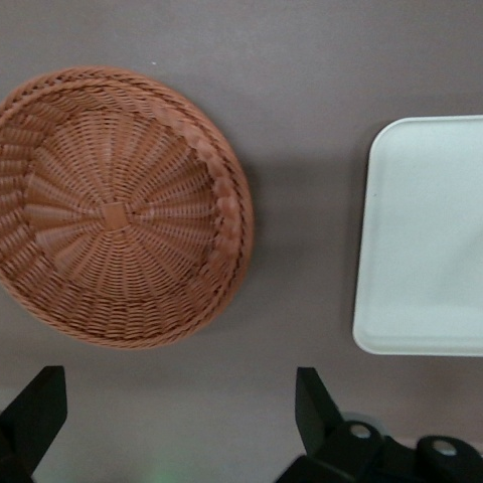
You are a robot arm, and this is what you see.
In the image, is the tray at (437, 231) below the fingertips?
No
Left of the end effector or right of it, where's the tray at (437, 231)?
Right
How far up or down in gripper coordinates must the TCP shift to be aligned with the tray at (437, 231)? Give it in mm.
Up: 26 mm
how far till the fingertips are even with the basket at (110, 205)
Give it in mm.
278 mm
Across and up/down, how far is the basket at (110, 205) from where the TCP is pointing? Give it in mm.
Left: 99 mm, up: 52 mm
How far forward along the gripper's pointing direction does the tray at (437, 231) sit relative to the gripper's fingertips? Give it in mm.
253 mm
